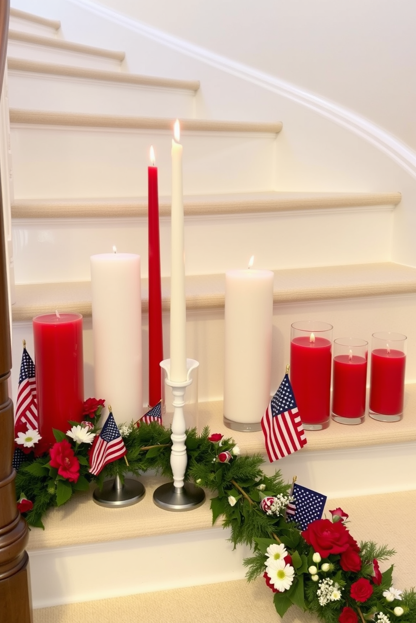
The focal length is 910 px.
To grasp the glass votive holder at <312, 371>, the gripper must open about 0.06 m.
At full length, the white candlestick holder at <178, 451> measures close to 0.22 m.
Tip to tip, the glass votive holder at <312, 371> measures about 0.18 m.
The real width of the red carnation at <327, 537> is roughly 0.06 m.
